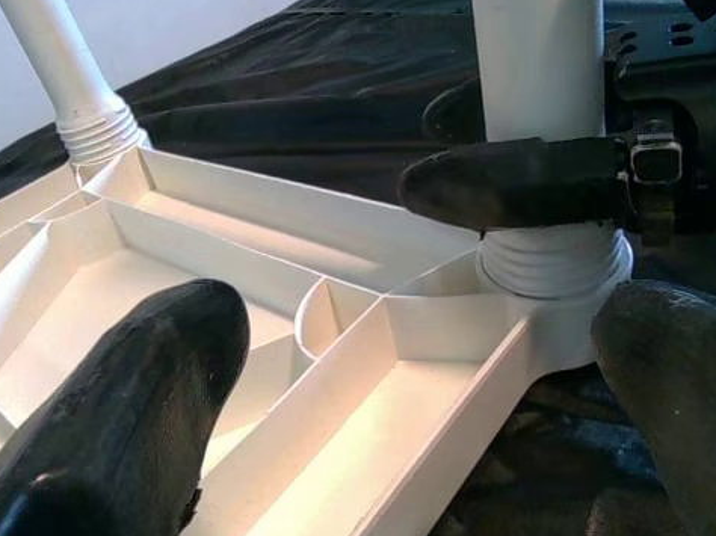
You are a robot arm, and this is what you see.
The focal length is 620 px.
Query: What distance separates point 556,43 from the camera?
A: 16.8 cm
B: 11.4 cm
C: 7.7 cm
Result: A: 16.8 cm
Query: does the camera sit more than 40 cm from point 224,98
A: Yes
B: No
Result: A: Yes
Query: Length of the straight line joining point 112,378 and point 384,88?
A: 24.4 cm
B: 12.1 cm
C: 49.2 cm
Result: C: 49.2 cm
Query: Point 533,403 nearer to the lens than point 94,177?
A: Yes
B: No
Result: A: Yes
